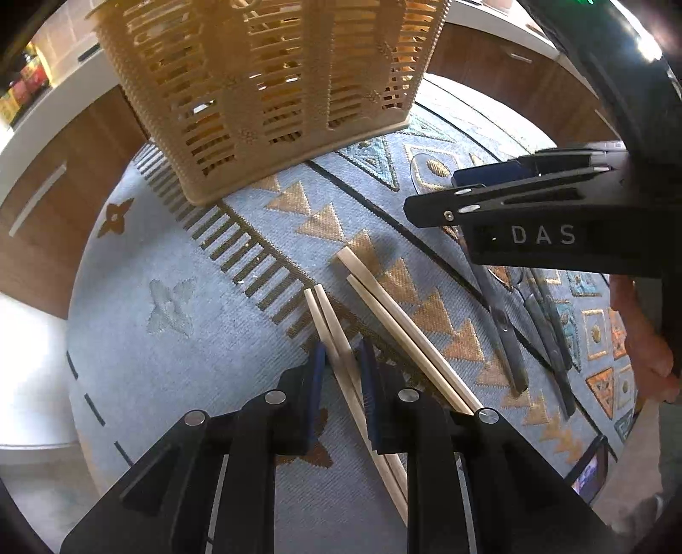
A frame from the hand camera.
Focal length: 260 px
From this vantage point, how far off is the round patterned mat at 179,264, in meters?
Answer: roughly 0.138 m
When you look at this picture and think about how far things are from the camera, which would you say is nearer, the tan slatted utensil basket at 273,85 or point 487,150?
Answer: the tan slatted utensil basket at 273,85
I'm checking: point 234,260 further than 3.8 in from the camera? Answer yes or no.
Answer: yes
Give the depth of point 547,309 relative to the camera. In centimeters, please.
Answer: roughly 14.5 cm
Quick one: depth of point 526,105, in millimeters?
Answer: roughly 569 mm
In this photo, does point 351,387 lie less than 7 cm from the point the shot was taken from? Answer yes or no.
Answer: no
